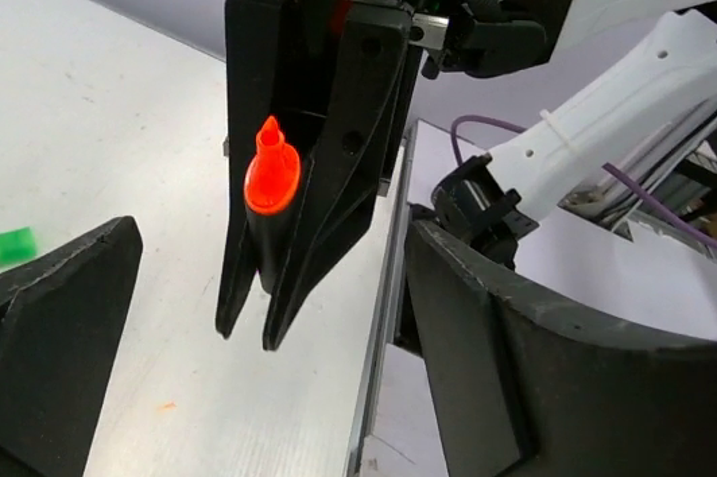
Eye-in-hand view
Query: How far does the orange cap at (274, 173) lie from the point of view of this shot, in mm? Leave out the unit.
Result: 160
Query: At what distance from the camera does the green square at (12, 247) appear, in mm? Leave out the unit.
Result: 421
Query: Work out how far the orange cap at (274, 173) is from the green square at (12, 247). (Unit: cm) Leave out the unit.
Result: 34.4
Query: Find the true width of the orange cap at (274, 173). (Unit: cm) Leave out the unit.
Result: 1.5
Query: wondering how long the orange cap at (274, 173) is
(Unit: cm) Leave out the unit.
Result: 2.5
